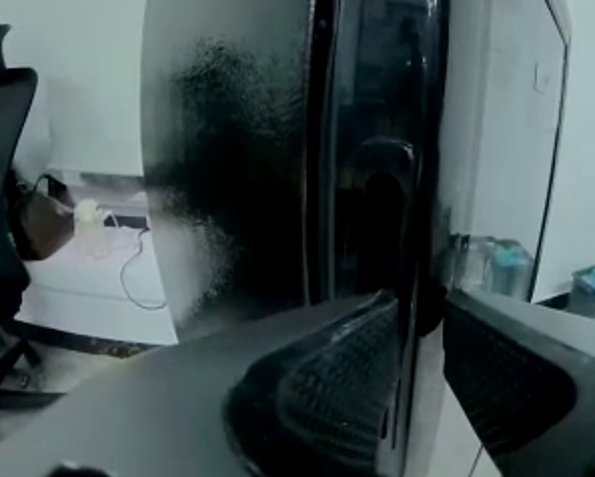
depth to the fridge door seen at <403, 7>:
6.9 cm
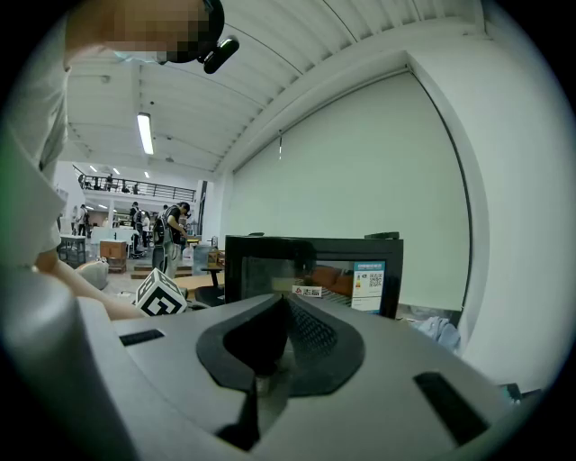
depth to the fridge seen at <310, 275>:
25.8 cm
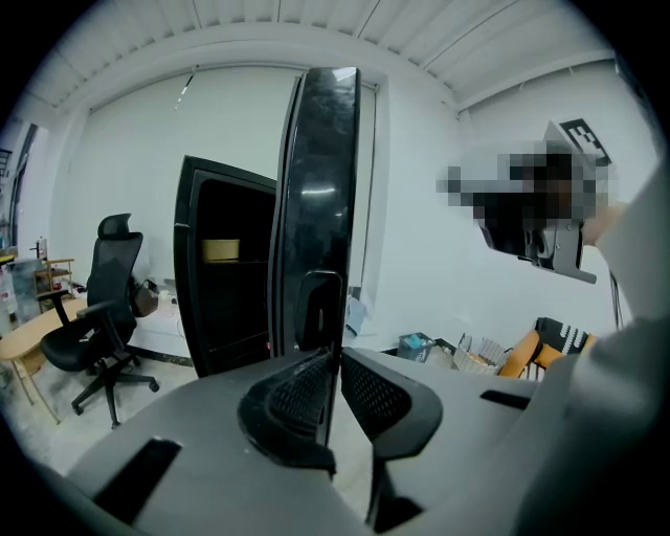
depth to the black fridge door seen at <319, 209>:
9.4 cm
